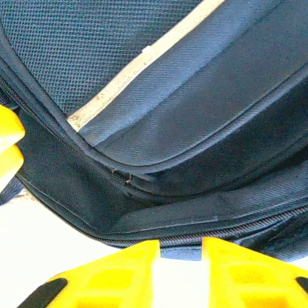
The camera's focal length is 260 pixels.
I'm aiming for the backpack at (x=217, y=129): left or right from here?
Right
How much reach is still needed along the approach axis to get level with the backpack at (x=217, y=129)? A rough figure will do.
5 cm
